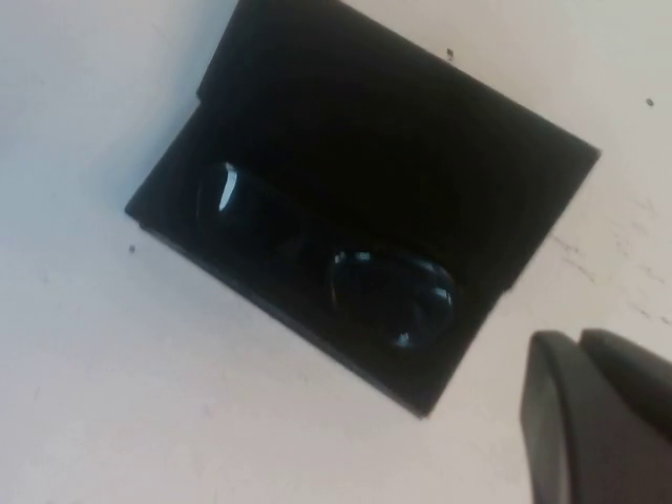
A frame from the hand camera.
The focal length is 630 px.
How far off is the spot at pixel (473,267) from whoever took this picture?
Approx. 27.8 cm
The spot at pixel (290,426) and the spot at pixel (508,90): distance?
Approx. 21.0 cm
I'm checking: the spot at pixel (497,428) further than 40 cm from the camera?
No
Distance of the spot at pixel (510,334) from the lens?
Approx. 31.5 cm
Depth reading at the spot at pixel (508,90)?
Approx. 34.5 cm
